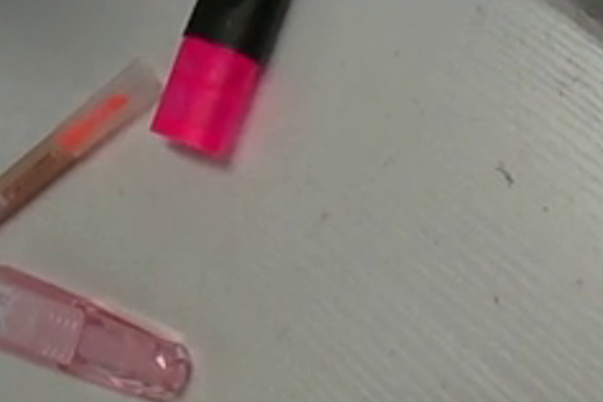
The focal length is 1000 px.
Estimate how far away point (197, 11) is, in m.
0.312
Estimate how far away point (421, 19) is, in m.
0.303
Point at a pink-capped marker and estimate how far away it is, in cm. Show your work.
Location: (29, 319)
Opposite edges: (65, 373), (93, 302)
Size in the image = sqrt((93 - 65)^2 + (373 - 302)^2) = 76 px
Actual size ≈ 2.5 cm
Depth = focal length * actual size / size in the image = 1000 * 2.5 / 76 = 32.9 cm
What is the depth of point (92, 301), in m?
0.333
